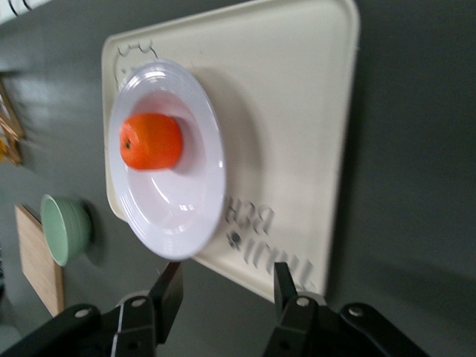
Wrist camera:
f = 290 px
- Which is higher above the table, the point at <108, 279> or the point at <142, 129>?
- the point at <142, 129>
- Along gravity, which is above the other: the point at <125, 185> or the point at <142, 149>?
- the point at <142, 149>
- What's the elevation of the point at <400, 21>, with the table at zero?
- 0.000 m
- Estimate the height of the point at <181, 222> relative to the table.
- 0.021 m
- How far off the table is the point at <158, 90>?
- 0.025 m
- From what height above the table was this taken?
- 0.225 m
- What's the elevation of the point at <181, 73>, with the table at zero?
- 0.034 m
